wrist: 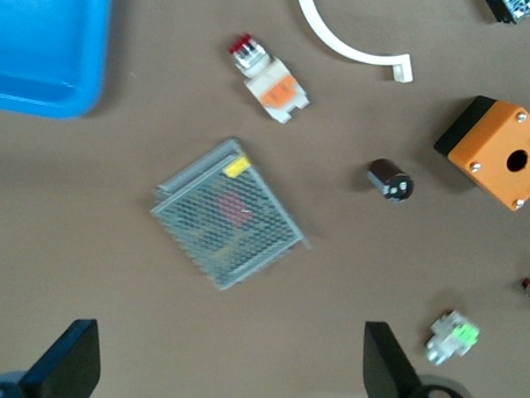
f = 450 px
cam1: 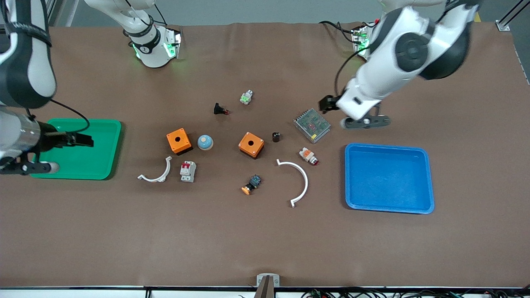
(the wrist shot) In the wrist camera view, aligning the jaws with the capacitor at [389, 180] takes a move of 0.131 metres to the right and 0.035 metres up.
